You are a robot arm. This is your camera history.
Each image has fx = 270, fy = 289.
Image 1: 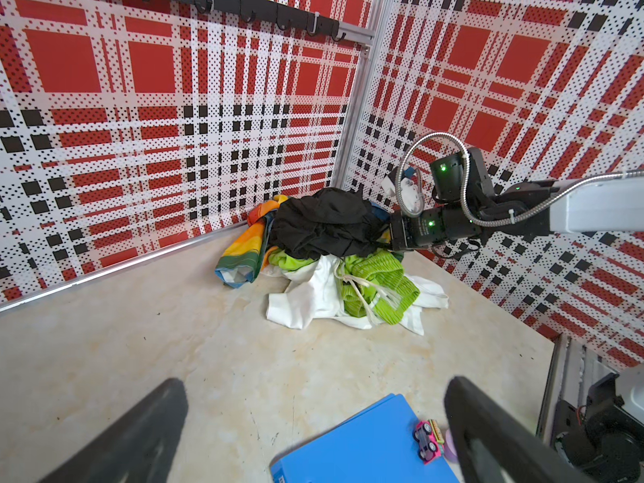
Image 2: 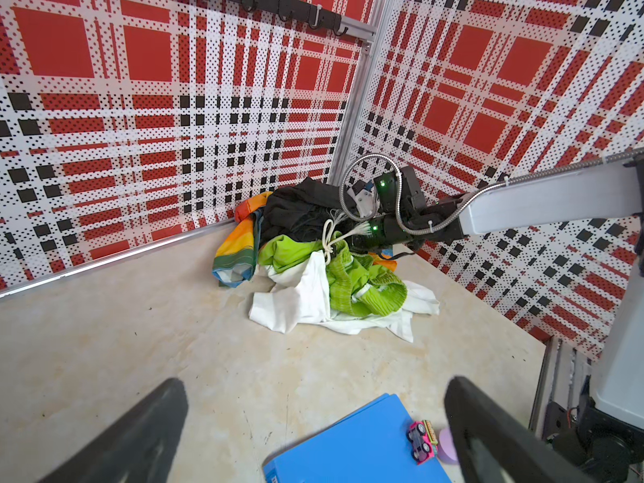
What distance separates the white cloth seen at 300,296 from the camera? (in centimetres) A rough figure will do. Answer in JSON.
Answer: {"estimate_cm": 50}
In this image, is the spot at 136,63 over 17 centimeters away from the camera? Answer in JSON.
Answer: {"estimate": true}
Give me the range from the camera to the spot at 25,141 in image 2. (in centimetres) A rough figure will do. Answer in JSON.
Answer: {"estimate_cm": 38}
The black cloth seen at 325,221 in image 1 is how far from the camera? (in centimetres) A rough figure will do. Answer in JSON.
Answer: {"estimate_cm": 51}
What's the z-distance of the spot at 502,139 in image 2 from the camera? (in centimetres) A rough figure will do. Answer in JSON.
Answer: {"estimate_cm": 64}
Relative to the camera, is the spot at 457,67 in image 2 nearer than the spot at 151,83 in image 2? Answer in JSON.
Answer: {"estimate": false}
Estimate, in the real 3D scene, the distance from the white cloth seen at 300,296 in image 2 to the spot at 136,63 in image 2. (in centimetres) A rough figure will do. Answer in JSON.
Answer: {"estimate_cm": 45}
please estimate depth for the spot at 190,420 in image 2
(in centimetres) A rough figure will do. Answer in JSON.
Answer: {"estimate_cm": 37}
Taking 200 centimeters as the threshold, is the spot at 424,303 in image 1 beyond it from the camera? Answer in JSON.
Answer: {"estimate": false}
